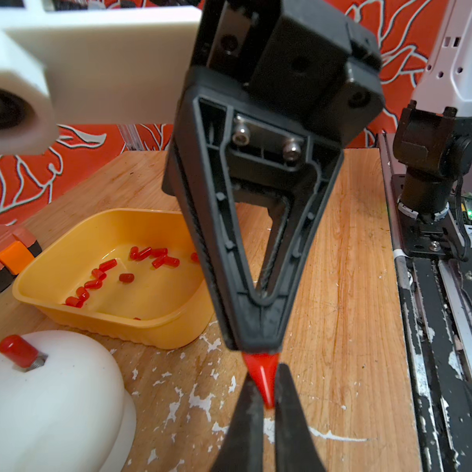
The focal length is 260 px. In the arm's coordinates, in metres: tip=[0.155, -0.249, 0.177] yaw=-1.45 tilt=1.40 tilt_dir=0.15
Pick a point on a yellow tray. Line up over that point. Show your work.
Yellow tray: at (48, 285)
Going straight down, the gripper lands at: (267, 378)
Gap right in the image ~ -0.302 m
Gap up in the image ~ 0.185 m
Image right, in the arm's axes = (cos(yaw), sin(yaw)) = (cos(-1.45), sin(-1.45)) = (0.121, -0.993)
Image up, in the arm's axes = (-sin(yaw), cos(yaw)) = (0.993, 0.121)
Move = gap right * image right + gap up * image up = -0.302 * (0.121, -0.993) + 0.185 * (0.993, 0.121) = (0.147, 0.322) m
Goal = tip + move = (0.155, -0.249) + (0.147, 0.322) = (0.302, 0.073) m
Distance to move = sqrt(0.147**2 + 0.322**2) = 0.354 m
Lined up already (within 0.02 m)? 0.354 >= 0.02, so no
